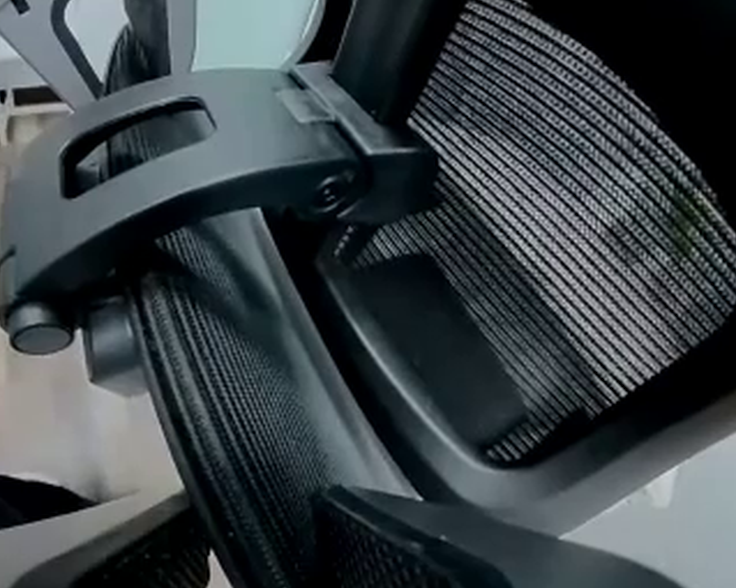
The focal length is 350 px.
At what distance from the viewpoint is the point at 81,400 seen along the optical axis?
62.3cm

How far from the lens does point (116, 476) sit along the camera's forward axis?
0.587 meters

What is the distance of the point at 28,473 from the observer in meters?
0.468

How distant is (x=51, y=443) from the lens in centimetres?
53.1

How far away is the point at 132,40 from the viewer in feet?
0.478

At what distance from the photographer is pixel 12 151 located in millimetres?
843

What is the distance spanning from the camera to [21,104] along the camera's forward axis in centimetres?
96.7

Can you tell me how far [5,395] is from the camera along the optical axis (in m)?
0.510

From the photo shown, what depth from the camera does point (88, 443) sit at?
58.4 centimetres
